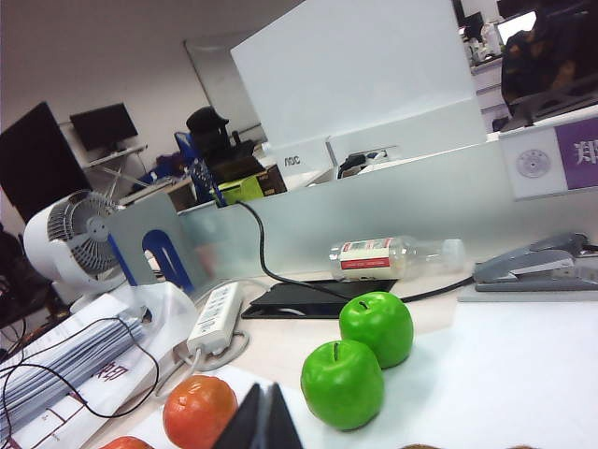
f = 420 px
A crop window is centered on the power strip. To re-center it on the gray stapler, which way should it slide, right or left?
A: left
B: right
B
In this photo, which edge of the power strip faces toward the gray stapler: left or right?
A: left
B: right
B
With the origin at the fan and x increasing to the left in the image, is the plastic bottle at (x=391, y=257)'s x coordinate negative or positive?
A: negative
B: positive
A
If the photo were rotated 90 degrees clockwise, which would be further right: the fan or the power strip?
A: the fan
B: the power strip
A
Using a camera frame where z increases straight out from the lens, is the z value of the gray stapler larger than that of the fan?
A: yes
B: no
B
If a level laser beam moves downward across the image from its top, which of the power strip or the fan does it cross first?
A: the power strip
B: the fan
B
